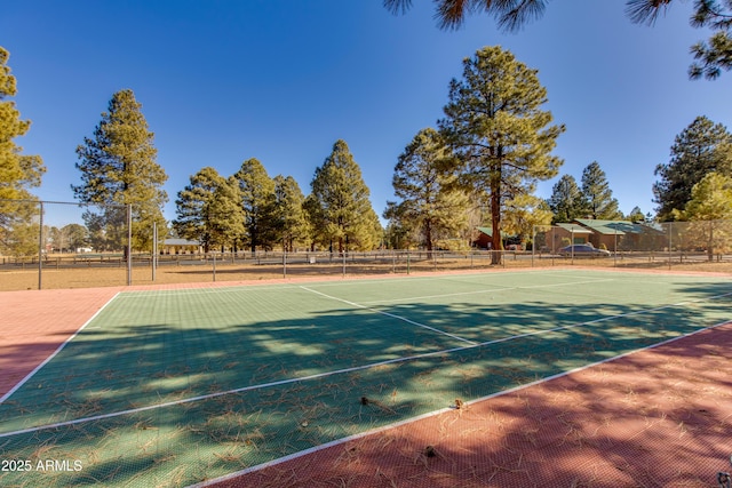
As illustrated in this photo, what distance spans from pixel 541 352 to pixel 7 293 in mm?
13566

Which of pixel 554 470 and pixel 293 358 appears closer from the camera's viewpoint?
pixel 554 470

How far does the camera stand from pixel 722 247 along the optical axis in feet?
64.3

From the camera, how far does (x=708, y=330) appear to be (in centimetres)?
507

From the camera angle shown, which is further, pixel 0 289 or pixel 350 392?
pixel 0 289

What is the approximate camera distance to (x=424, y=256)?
82.8 ft

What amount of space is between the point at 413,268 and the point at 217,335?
15.2m

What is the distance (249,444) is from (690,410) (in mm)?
3365

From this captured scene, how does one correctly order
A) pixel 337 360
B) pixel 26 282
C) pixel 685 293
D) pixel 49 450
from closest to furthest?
pixel 49 450 → pixel 337 360 → pixel 685 293 → pixel 26 282

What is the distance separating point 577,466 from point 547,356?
7.20 ft

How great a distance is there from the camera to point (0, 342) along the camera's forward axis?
461 centimetres

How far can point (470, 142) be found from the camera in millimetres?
19234

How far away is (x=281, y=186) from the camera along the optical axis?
34.8 metres

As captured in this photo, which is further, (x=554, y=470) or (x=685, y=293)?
(x=685, y=293)

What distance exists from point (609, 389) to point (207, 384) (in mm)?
3761

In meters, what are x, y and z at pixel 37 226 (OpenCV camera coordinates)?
(-14.99, -0.78, 14.97)

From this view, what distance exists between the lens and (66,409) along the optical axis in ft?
8.80

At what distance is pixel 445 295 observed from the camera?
894cm

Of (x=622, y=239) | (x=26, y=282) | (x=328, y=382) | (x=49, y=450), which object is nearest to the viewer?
(x=49, y=450)

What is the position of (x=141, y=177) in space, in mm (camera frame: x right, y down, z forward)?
(-15102, -4458, 22062)

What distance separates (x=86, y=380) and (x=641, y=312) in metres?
8.79

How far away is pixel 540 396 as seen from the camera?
2881mm

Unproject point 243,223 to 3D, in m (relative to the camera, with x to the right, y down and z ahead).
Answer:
(-12.04, -2.02, 32.16)
